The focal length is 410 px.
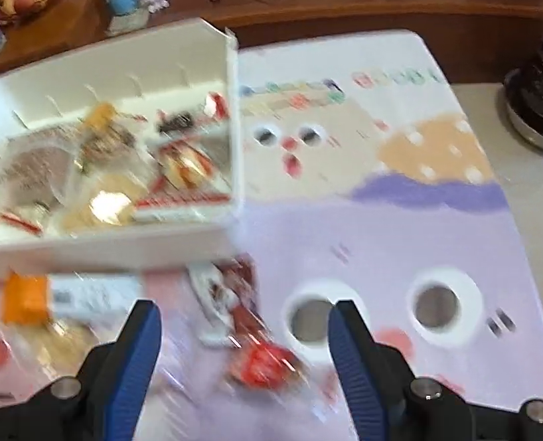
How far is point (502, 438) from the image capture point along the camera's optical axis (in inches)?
2.66

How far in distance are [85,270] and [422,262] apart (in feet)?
0.945

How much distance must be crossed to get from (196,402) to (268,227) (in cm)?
16.0

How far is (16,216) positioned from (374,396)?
42.1 centimetres

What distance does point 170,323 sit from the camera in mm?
320

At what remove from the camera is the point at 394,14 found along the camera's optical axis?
102.4 centimetres

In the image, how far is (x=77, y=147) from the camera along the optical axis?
38.1cm

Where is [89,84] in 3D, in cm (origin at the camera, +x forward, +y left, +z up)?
(42.7, 21.4, 16.1)

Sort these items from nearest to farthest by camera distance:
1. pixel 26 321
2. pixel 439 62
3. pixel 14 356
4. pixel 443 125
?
pixel 26 321, pixel 14 356, pixel 443 125, pixel 439 62

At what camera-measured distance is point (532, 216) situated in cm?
103.0

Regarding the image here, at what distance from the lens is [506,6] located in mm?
963

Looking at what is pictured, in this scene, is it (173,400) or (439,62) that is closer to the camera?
(173,400)

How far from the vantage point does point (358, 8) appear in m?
1.002

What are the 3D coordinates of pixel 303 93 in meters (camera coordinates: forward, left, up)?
(0.428, -0.036, 0.138)

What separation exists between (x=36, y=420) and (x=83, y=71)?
1.445 ft

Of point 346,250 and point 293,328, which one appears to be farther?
point 346,250

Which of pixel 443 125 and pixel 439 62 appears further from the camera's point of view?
pixel 439 62

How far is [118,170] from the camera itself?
36.3cm

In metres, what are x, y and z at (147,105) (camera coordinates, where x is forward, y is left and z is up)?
(0.445, 0.144, 0.134)

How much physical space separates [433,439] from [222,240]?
9.54 inches

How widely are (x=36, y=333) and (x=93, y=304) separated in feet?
0.207

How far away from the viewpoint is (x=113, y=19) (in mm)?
1107

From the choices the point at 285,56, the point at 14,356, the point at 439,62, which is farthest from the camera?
the point at 439,62
